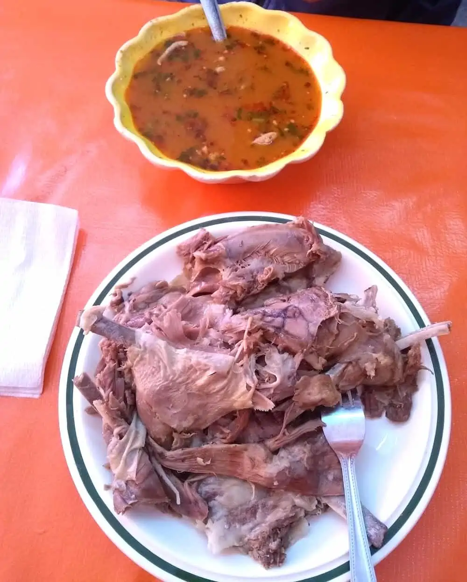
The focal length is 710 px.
the broth breadth (metres) = 0.115
the cooked meat located at 244,386 width estimate (metres) = 0.213
the bone located at 368,518 aperture needed (metres) = 0.013
the cooked meat located at 244,386 depth value (metres) = 0.409
the bone located at 368,518/the broth closer to camera = bone
